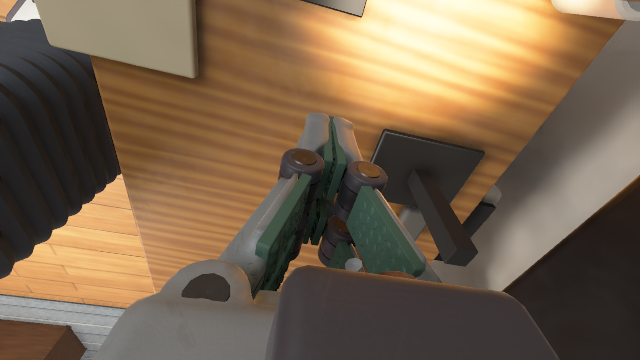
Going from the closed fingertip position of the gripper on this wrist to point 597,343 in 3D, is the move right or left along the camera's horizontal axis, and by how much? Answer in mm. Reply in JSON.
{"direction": "right", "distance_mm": 173}

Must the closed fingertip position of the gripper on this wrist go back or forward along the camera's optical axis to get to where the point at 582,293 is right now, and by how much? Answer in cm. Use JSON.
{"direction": "forward", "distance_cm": 3.5}

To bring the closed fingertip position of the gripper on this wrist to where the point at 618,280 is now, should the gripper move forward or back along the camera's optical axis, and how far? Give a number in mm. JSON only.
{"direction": "forward", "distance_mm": 19}

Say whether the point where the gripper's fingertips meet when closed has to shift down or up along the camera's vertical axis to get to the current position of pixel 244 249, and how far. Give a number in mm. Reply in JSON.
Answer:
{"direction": "down", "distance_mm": 22}

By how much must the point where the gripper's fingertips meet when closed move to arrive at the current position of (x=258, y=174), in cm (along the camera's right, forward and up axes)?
(-11.1, 32.5, 0.5)

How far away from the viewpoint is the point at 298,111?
1.284ft

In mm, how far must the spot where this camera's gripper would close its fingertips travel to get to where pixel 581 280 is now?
196

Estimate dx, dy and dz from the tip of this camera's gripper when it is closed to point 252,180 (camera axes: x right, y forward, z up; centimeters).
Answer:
(-12.4, 33.3, -0.6)

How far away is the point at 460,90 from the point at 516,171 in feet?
3.16

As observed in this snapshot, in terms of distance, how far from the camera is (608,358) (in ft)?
0.50

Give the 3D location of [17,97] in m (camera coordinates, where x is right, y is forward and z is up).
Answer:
(-0.563, 0.474, 0.154)

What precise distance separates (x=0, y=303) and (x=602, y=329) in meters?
3.70

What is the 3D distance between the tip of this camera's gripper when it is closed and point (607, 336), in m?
0.20

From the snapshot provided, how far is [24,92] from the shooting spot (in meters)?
0.48

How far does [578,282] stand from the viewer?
0.573ft

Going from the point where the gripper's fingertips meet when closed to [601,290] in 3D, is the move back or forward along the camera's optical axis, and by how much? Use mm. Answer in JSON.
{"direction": "forward", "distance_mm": 26}

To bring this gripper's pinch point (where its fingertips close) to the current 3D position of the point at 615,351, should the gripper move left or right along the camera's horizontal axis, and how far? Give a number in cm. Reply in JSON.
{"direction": "right", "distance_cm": 17.5}

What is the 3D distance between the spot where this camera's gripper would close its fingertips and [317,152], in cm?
3.3

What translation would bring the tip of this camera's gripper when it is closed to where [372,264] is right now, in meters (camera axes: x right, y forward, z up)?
(0.017, -0.054, -0.032)

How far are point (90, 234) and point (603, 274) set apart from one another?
2323 mm
